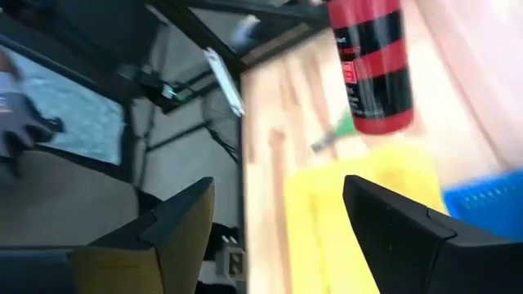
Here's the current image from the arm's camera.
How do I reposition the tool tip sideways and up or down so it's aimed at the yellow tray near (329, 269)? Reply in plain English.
To face the yellow tray head-on, the hand should translate 0.089 m right and 0.240 m down.
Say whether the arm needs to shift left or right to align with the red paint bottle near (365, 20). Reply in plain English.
To line up with the red paint bottle, the gripper must shift right.
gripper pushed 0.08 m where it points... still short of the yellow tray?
yes
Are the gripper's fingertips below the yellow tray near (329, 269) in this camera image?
No.
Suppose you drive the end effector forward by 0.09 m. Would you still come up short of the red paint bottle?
no
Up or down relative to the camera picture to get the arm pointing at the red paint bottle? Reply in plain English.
In my own camera frame, to point at the red paint bottle I have to go up.
